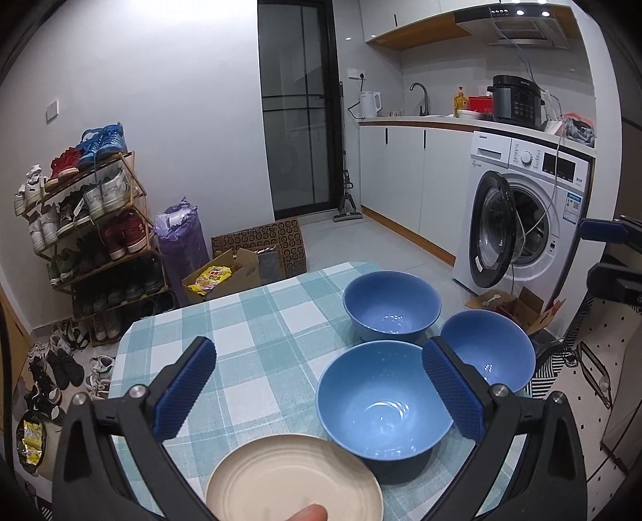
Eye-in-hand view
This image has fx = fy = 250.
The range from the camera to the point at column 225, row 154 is 106.5 cm.
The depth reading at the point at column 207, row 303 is 54.9 cm.
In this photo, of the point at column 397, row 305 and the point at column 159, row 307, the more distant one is the point at column 159, row 307.
